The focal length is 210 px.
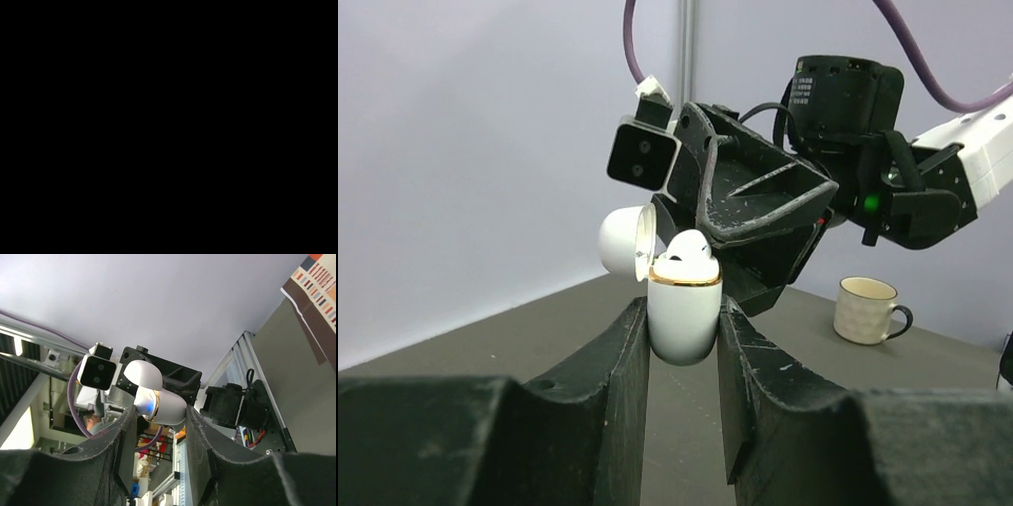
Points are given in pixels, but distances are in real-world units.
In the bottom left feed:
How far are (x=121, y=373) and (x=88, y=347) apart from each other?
1.762ft

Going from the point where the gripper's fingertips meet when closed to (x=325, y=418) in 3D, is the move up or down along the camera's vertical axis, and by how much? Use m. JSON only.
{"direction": "down", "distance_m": 0.041}

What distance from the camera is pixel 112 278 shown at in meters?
0.557

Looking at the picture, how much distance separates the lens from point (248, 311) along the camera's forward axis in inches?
23.99

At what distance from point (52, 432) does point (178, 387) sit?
4.965 metres

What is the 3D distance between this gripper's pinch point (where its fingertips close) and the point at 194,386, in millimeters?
67

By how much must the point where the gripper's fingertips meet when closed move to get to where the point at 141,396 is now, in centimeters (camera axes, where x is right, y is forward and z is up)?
(-1.5, 0.0, 0.9)

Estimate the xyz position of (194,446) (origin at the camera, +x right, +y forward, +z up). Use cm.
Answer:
(1.3, 9.9, -3.2)

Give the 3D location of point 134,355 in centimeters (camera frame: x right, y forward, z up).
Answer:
(-3.9, 24.2, 3.1)

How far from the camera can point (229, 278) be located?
544 millimetres

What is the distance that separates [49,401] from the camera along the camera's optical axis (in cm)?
431.6

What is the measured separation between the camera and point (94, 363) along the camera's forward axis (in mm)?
269

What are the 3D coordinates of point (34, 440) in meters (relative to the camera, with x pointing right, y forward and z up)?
(-2.797, 4.277, -1.239)

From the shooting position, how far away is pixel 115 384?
0.280 m

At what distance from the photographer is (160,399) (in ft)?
0.465

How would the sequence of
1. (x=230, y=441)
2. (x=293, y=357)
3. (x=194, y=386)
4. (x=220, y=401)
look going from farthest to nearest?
(x=293, y=357)
(x=220, y=401)
(x=194, y=386)
(x=230, y=441)

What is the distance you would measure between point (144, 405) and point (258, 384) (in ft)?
1.442

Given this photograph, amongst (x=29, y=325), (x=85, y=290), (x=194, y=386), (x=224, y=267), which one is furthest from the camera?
(x=29, y=325)

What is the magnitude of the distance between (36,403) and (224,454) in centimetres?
503.1

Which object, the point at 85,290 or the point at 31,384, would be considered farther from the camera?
the point at 31,384

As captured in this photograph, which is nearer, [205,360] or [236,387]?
[236,387]

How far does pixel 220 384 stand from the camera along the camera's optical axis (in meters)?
0.721

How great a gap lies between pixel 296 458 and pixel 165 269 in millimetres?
590

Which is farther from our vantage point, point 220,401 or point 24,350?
point 24,350

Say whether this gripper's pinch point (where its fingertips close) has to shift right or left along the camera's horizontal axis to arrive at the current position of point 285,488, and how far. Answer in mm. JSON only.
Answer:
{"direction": "right", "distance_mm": 22}

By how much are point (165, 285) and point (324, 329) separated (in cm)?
39.2

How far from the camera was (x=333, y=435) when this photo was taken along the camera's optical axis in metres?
0.315
